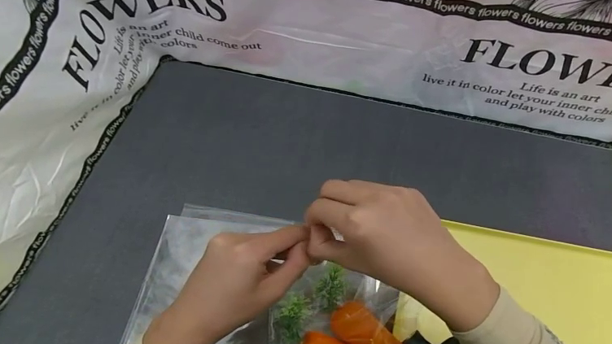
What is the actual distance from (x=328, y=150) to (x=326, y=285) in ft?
0.837

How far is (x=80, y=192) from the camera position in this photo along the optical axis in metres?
0.565

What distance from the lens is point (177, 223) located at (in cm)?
53.7

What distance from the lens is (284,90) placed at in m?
0.668

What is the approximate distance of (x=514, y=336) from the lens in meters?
0.253

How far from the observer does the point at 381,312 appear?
0.398m

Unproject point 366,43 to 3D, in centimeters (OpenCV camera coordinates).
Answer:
(8.5, -19.4, 56.3)

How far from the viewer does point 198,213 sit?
542mm

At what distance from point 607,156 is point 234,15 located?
58.5 cm

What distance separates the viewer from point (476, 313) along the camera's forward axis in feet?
0.850

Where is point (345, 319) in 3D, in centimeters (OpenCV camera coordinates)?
(4.2, 17.6, 40.8)

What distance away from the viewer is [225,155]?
59.6cm

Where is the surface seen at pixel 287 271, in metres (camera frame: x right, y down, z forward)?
(-0.015, 0.090, 0.319)

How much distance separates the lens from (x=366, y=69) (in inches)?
23.86

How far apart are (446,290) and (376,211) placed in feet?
0.265
